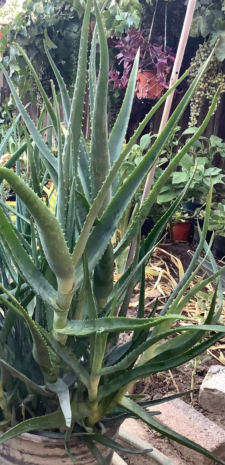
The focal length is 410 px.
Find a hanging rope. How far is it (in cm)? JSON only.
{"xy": [165, 26], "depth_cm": 262.6}
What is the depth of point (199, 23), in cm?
256.8
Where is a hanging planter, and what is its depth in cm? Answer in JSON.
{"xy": [148, 85], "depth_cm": 266.4}
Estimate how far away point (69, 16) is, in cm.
295.3
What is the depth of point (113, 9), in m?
2.741
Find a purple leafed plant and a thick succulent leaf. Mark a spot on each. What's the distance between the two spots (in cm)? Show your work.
Purple leafed plant: at (146, 58), depth ≈ 271.4 cm
Thick succulent leaf: at (111, 179), depth ≈ 92.3 cm
Gap in the image plane ≈ 105.8 cm
Depth gap = 271.4 - 92.3 = 179.1 cm
Straight-line distance = √(gap in the image plane² + depth gap²) = √(105.8² + 179.1²) = 208.0 cm
